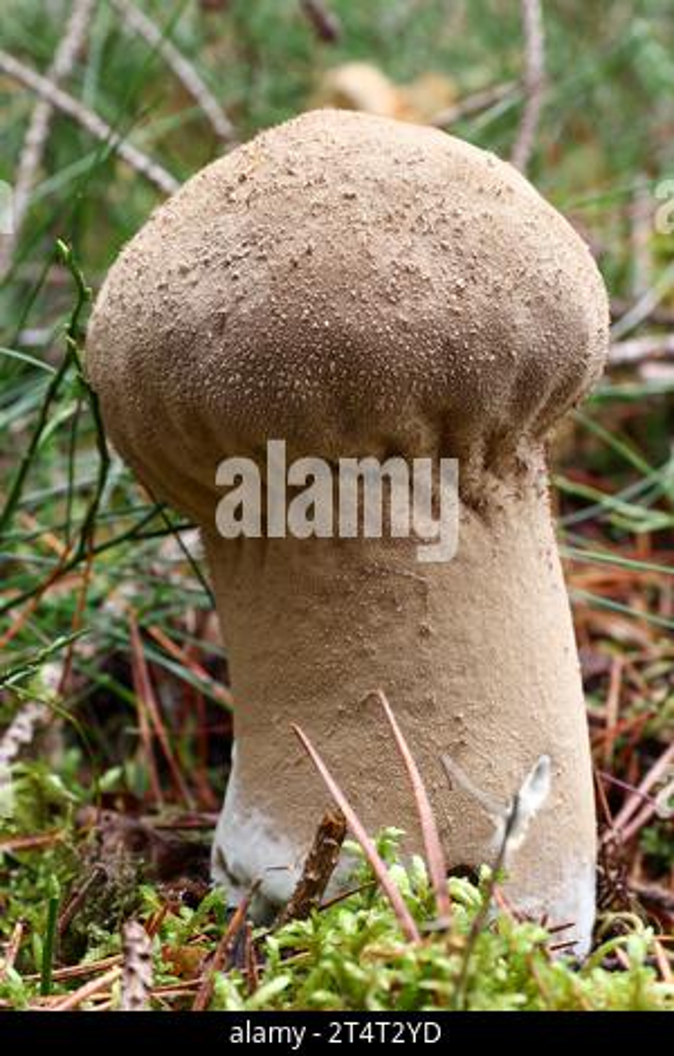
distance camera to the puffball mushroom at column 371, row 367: 0.21 metres
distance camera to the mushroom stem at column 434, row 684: 0.23 metres
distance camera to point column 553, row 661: 0.24 metres
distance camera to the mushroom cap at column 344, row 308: 0.21 metres
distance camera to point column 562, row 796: 0.23 metres
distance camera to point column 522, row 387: 0.22 metres
